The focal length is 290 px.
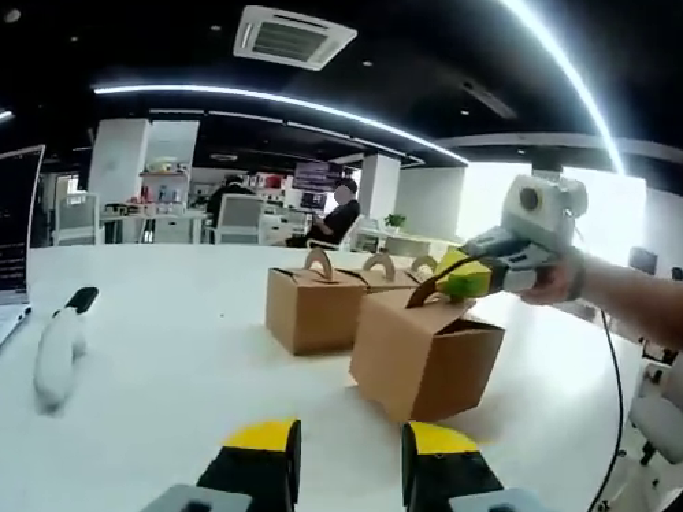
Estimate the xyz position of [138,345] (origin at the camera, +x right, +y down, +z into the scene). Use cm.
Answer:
(-23.5, 9.5, 26.1)

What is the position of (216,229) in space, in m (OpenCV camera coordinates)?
(-1.151, -0.271, 2.509)

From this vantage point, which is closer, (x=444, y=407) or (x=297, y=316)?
(x=444, y=407)

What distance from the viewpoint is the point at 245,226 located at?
264.6cm

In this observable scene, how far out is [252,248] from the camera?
3.424 ft

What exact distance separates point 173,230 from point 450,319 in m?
3.133

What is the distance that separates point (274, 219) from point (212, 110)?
2.667 m

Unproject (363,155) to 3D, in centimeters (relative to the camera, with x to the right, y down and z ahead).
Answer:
(44.2, -208.9, 572.6)

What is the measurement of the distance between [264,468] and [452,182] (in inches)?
218.09

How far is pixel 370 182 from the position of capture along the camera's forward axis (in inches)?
218.64

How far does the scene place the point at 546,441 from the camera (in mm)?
180

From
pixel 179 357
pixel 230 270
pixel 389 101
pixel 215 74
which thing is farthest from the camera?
pixel 389 101

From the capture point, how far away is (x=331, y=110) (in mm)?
3797

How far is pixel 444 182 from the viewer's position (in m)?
5.123

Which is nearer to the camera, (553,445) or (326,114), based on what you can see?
(553,445)

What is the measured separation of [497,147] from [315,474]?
5.264m

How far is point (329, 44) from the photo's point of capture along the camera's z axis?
200.9 centimetres

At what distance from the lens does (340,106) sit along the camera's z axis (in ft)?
12.798

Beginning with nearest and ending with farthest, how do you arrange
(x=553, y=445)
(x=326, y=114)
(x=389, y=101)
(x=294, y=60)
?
1. (x=553, y=445)
2. (x=294, y=60)
3. (x=389, y=101)
4. (x=326, y=114)

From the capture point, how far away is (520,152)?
3.930 meters

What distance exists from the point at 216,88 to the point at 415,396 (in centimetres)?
408.4

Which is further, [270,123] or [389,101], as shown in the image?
[270,123]

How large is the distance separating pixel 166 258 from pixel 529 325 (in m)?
0.977
